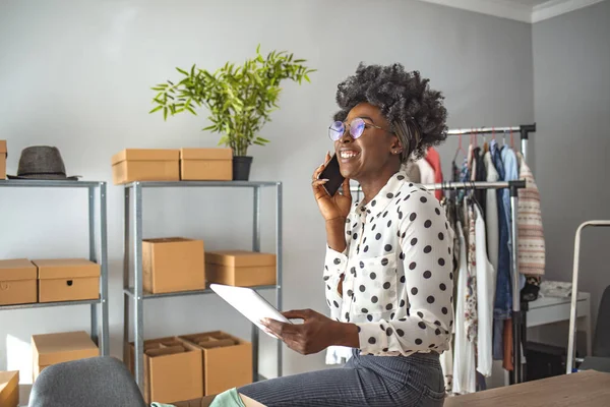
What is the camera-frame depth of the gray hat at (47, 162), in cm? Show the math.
Opposite edges: (7, 175), (79, 177)
True size parallel to the image plane ≈ 30.5 cm
Size in pixels = √((79 − 7)² + (177 − 175)²) = 72 px
Focal length ≈ 630 px
Depth = focal length × true size / size in pixels = 630 × 30.5 / 72 = 266.9 cm
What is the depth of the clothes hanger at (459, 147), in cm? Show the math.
Opposite edges: (461, 135), (455, 162)
True size parallel to the image plane ≈ 19.2 cm
Size in pixels = √((461 − 455)² + (162 − 135)²) = 28 px
Depth = focal length × true size / size in pixels = 630 × 19.2 / 28 = 432.0 cm
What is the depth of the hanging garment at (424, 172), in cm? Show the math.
Opposite edges: (422, 157), (429, 184)
True size parallel to the image plane ≈ 15.5 cm
Size in pixels = √((429 − 422)² + (184 − 157)²) = 28 px
Depth = focal length × true size / size in pixels = 630 × 15.5 / 28 = 348.8 cm
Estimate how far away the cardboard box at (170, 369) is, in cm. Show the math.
Opposite edges: (170, 336), (170, 403)
True size parallel to the image plane ≈ 29.7 cm
Size in pixels = 403 − 336 = 67 px
Depth = focal length × true size / size in pixels = 630 × 29.7 / 67 = 279.3 cm
